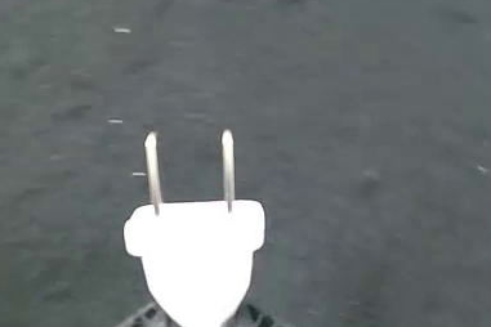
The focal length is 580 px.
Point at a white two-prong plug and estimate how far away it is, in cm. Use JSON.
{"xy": [195, 249], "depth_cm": 11.0}
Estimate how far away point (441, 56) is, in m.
0.229
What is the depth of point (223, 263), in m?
0.112
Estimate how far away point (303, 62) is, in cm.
22.5
